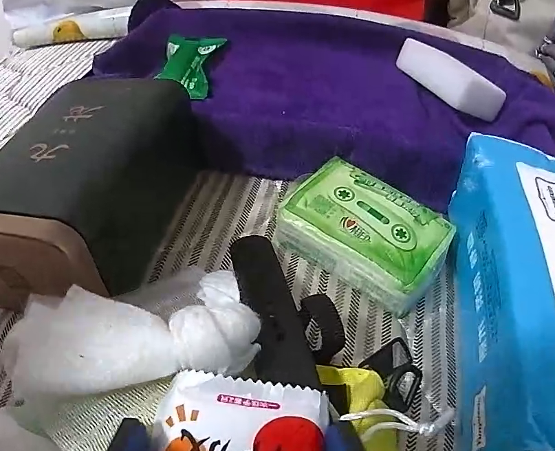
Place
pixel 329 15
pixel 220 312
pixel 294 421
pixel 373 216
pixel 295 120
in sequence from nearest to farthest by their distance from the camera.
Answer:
pixel 294 421 → pixel 220 312 → pixel 373 216 → pixel 295 120 → pixel 329 15

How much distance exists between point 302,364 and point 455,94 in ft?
0.771

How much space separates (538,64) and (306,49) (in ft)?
0.762

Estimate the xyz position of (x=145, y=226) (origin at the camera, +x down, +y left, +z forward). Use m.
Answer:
(-0.001, 0.059, 0.186)

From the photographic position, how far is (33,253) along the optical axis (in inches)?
5.40

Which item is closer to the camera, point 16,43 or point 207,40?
point 207,40

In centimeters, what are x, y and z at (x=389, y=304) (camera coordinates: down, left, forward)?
(3.3, -5.0, 18.2)

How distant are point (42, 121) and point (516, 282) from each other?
0.218 m

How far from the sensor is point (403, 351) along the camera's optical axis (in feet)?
0.563

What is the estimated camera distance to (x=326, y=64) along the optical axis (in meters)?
0.345

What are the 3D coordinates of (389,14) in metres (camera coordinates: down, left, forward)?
(-0.236, -0.124, 0.415)

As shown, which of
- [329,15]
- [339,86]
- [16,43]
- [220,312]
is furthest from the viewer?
[16,43]

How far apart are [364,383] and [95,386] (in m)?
0.090

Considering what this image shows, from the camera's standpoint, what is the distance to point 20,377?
4.24 inches

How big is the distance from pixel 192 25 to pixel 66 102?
221 millimetres

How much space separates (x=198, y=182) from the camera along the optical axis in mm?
245

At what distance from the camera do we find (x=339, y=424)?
0.342 feet

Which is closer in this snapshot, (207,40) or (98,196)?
(98,196)

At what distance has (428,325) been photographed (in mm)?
183

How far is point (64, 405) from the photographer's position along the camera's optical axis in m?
0.109

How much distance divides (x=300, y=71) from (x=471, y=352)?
0.261m

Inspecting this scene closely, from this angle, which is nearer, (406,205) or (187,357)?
(187,357)

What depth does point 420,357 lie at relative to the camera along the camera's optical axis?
17.2 cm
